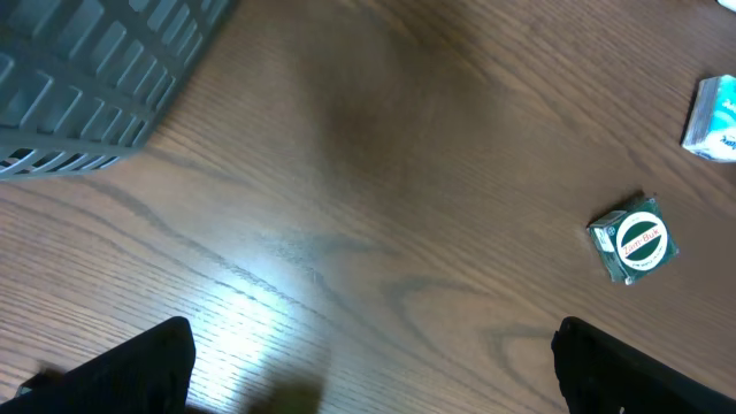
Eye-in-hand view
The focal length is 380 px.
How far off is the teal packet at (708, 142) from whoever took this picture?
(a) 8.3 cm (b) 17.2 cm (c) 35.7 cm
(c)
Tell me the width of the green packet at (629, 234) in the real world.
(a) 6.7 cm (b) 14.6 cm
(a)
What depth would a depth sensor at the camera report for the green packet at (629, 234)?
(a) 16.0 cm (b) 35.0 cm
(b)
